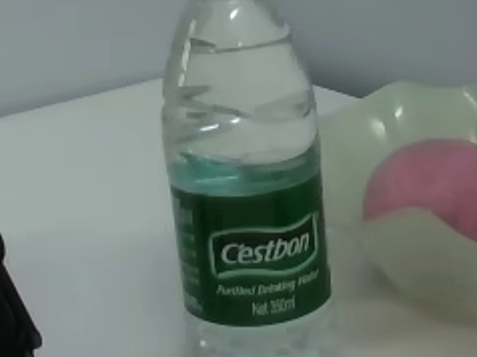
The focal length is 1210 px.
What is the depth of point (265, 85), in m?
0.441
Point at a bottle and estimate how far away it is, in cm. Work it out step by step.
Position in the image: (243, 149)
Edges: (166, 161), (318, 144)
Span in pixels = sqrt((318 - 166)^2 + (161 - 144)^2) = 153 px
Real span ≈ 5.7 cm
Distance = focal length * real span / span in pixels = 1210 * 5.7 / 153 = 45.1 cm
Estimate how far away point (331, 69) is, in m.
0.899
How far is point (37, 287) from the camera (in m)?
0.595
